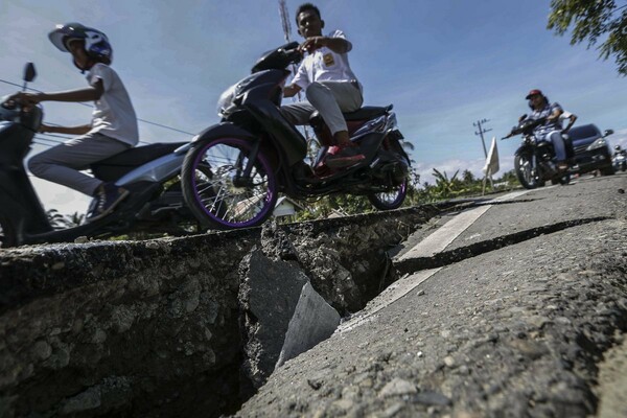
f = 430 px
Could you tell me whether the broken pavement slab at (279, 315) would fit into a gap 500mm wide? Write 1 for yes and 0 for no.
1

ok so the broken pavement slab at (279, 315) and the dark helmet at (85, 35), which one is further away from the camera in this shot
The more distant is the dark helmet.

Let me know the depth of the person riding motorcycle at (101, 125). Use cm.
Roughly 272.4cm from the viewpoint.

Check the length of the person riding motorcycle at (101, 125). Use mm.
Roughly 1214mm at its longest.

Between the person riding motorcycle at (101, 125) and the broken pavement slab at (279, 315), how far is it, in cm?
About 202.8cm apart.

